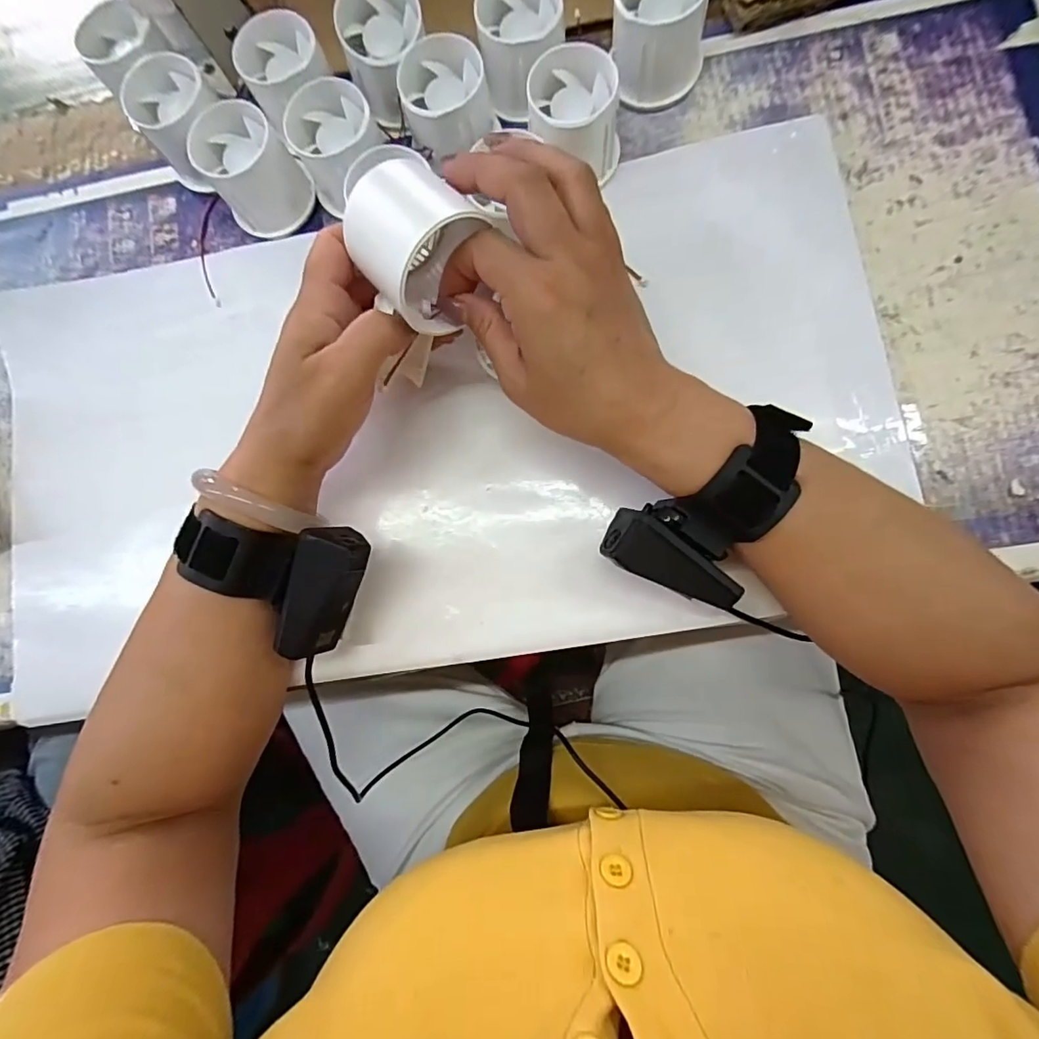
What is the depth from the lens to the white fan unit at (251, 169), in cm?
32.3
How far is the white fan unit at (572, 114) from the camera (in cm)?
30.6
